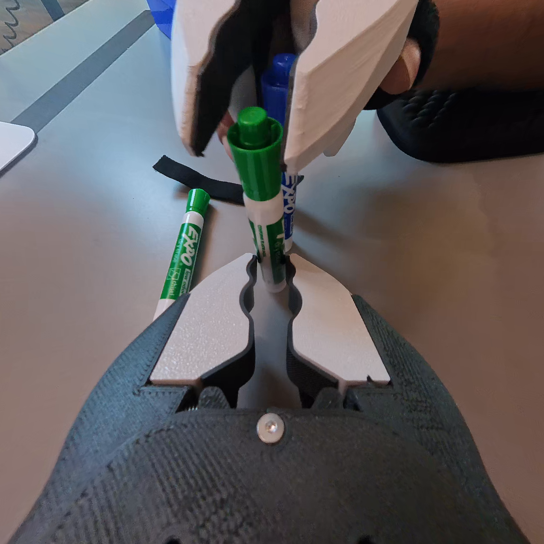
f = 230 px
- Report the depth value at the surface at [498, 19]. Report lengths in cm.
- 16.6 centimeters
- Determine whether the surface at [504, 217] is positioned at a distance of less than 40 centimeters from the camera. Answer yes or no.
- yes
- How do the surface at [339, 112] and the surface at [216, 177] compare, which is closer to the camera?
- the surface at [339, 112]
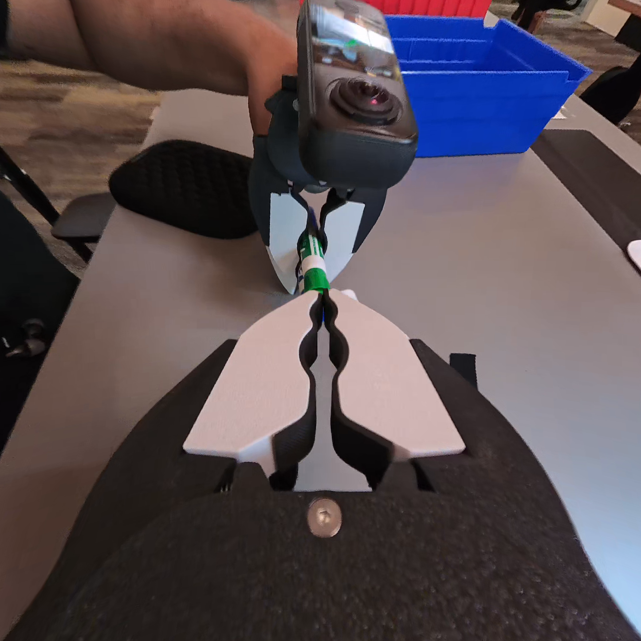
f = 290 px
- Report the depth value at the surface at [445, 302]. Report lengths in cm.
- 27.1 centimeters
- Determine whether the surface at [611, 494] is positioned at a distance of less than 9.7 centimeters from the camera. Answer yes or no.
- no
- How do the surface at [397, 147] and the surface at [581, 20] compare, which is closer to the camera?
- the surface at [397, 147]
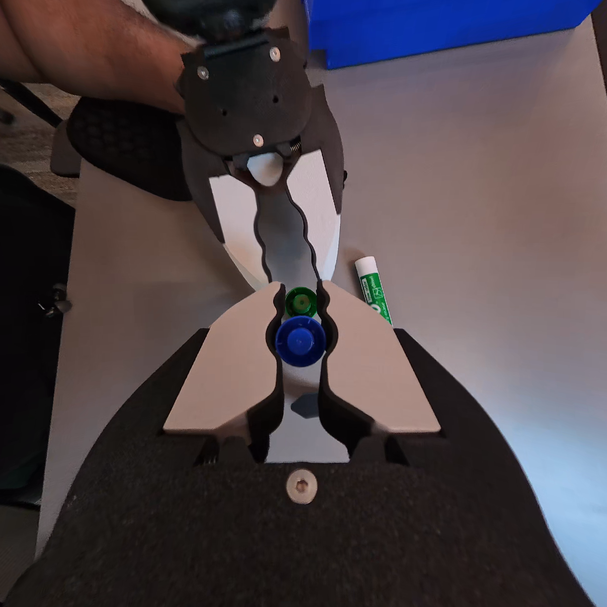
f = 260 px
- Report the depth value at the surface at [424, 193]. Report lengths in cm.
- 26.3 centimeters
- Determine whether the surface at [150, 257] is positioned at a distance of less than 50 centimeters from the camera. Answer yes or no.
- yes
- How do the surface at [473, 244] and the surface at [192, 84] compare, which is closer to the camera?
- the surface at [192, 84]
